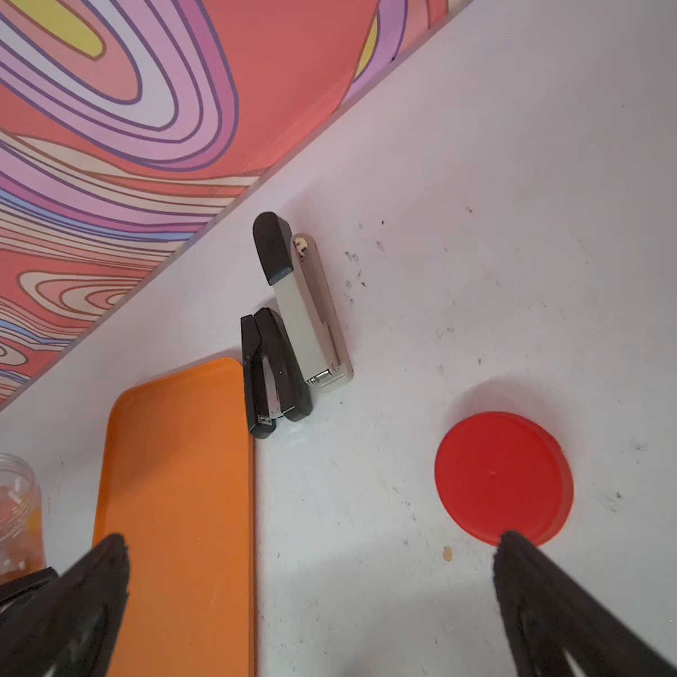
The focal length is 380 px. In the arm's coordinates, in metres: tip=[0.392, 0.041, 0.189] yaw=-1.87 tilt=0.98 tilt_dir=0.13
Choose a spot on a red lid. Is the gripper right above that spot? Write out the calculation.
Red lid: at (504, 477)
Where the gripper would land: (459, 527)
Offset right in the image: about 0.028 m
Offset up in the image: about 0.025 m
Image right, in the arm's axes = (cos(yaw), sin(yaw)) = (cos(-1.87), sin(-1.87)) = (-0.295, -0.956)
Image up, in the arm's axes = (-sin(yaw), cos(yaw)) = (0.956, -0.295)
Move = offset right * image right + offset up * image up = 0.028 * (-0.295, -0.956) + 0.025 * (0.956, -0.295) = (0.016, -0.034) m
New position = tip + move = (0.392, 0.041) + (0.016, -0.034) = (0.408, 0.007) m
Length of the move = sqrt(0.016^2 + (-0.034)^2) = 0.038 m
Lined up (within 0.02 m)? 0.038 >= 0.02, so no
